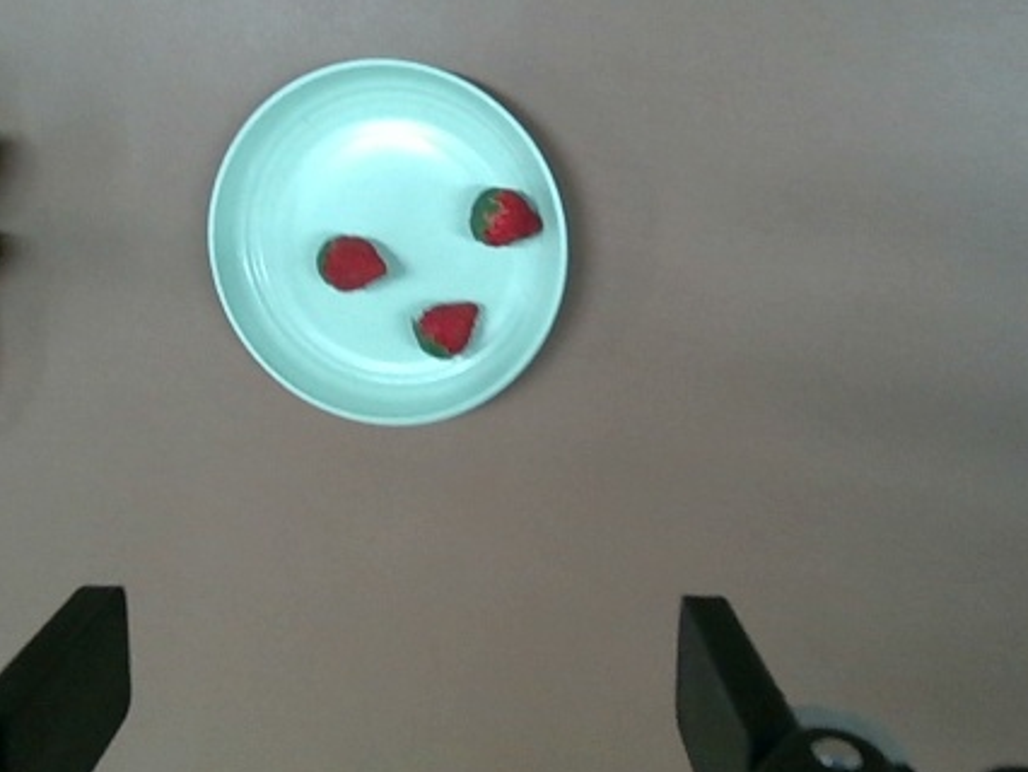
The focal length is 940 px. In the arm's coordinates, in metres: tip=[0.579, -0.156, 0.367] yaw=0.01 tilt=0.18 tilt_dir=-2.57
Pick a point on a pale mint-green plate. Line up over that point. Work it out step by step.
Pale mint-green plate: pixel (377, 150)
Where the gripper would land: (541, 295)
Gap right in the image ≈ -0.091 m
Gap up in the image ≈ 0.077 m
Image right, in the arm's axes = (cos(yaw), sin(yaw)) = (cos(0.01), sin(0.01)) = (1.000, 0.010)
Image up, in the arm's axes = (-sin(yaw), cos(yaw)) = (-0.010, 1.000)
Move = gap right · image right + gap up · image up = -0.091 · (1.000, 0.010) + 0.077 · (-0.010, 1.000) = (-0.092, 0.076) m
Goal = tip + move = (0.579, -0.156) + (-0.092, 0.076) = (0.487, -0.080) m
Distance to move = √((-0.092)² + 0.076²) = 0.119 m
Lined up already (within 0.02 m)? 0.119 ≥ 0.02, so no
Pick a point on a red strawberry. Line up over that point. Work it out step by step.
Red strawberry: pixel (507, 218)
Where the gripper would land: (541, 295)
Gap right in the image ≈ -0.017 m
Gap up in the image ≈ 0.042 m
Image right, in the arm's axes = (cos(yaw), sin(yaw)) = (cos(0.01), sin(0.01)) = (1.000, 0.010)
Image up, in the arm's axes = (-sin(yaw), cos(yaw)) = (-0.010, 1.000)
Move = gap right · image right + gap up · image up = -0.017 · (1.000, 0.010) + 0.042 · (-0.010, 1.000) = (-0.017, 0.042) m
Goal = tip + move = (0.579, -0.156) + (-0.017, 0.042) = (0.562, -0.114) m
Distance to move = √((-0.017)² + 0.042²) = 0.045 m
Lined up already (within 0.02 m)? 0.045 ≥ 0.02, so no
